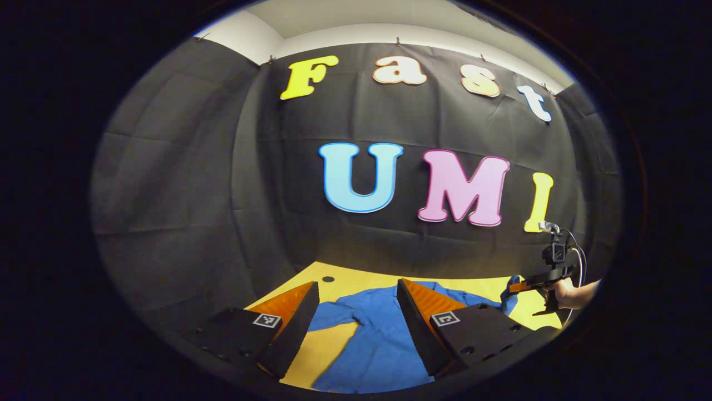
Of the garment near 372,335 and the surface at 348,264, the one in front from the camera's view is the garment near 372,335.
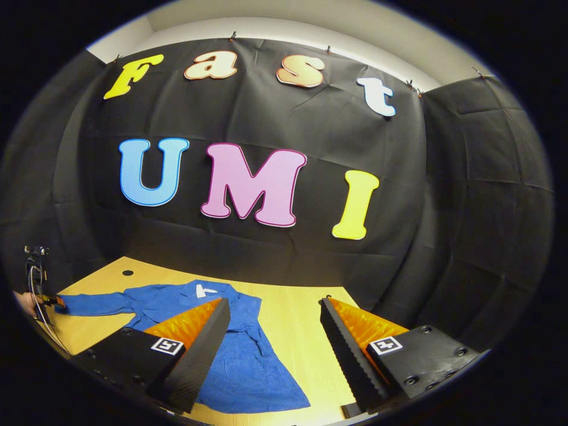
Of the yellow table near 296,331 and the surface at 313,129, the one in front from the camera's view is the yellow table near 296,331.
